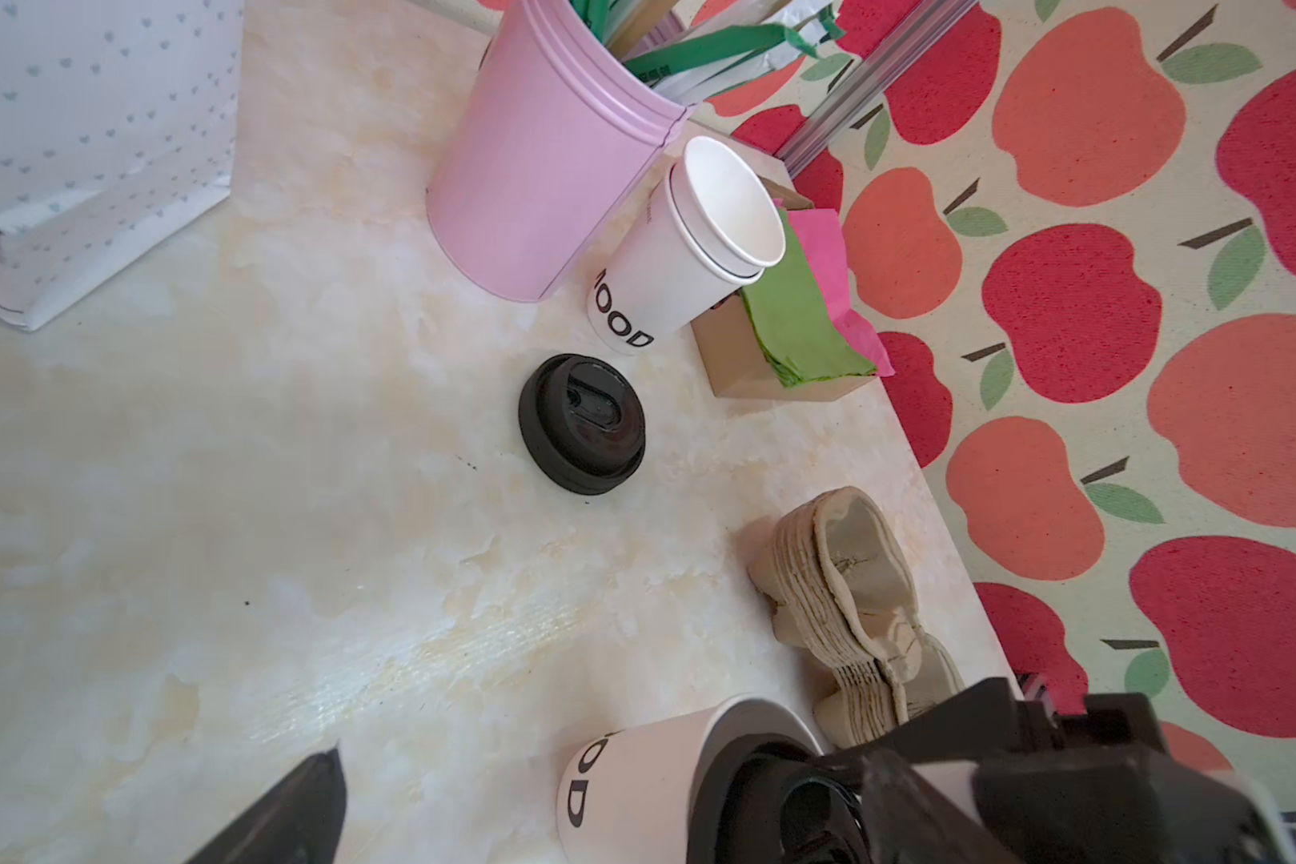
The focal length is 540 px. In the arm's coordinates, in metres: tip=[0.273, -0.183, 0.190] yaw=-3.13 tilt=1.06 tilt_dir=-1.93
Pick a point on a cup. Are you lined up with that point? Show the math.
Cup: at (631, 778)
Going straight down, the gripper lands at: (362, 778)
Offset right in the image ≈ 0.092 m
Offset up in the image ≈ -0.001 m
Image right, in the arm's axes = (cos(yaw), sin(yaw)) = (cos(-3.13), sin(-3.13)) = (-1.000, -0.012)
Image up, in the arm's axes = (-sin(yaw), cos(yaw)) = (0.012, -1.000)
Move = offset right * image right + offset up * image up = 0.092 * (-1.000, -0.012) + (-0.001) * (0.012, -1.000) = (-0.092, 0.000) m
New position = tip + move = (0.273, -0.183) + (-0.092, 0.000) = (0.181, -0.183) m
Distance to move = sqrt((-0.092)^2 + 0.000^2) = 0.092 m
Lined up (within 0.02 m)? 0.092 >= 0.02, so no
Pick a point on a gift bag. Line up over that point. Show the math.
Gift bag: at (39, 131)
Going straight down, the gripper lands at: (362, 778)
Offset right in the image ≈ -0.145 m
Offset up in the image ≈ 0.165 m
Image right, in the arm's axes = (cos(yaw), sin(yaw)) = (cos(-3.13), sin(-3.13)) = (-1.000, -0.012)
Image up, in the arm's axes = (-sin(yaw), cos(yaw)) = (0.012, -1.000)
Move = offset right * image right + offset up * image up = -0.145 * (-1.000, -0.012) + 0.165 * (0.012, -1.000) = (0.147, -0.163) m
New position = tip + move = (0.273, -0.183) + (0.147, -0.163) = (0.420, -0.346) m
Distance to move = sqrt(0.147^2 + (-0.163)^2) = 0.219 m
Lined up before the move (within 0.02 m)? 0.219 >= 0.02, so no
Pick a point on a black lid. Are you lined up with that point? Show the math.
Black lid: at (578, 405)
Going straight down, the gripper lands at: (362, 778)
Offset right in the image ≈ 0.086 m
Offset up in the image ≈ 0.192 m
Image right, in the arm's axes = (cos(yaw), sin(yaw)) = (cos(-3.13), sin(-3.13)) = (-1.000, -0.012)
Image up, in the arm's axes = (-sin(yaw), cos(yaw)) = (0.012, -1.000)
Move = offset right * image right + offset up * image up = 0.086 * (-1.000, -0.012) + 0.192 * (0.012, -1.000) = (-0.084, -0.193) m
New position = tip + move = (0.273, -0.183) + (-0.084, -0.193) = (0.189, -0.376) m
Distance to move = sqrt((-0.084)^2 + (-0.193)^2) = 0.210 m
Lined up (within 0.02 m)? 0.210 >= 0.02, so no
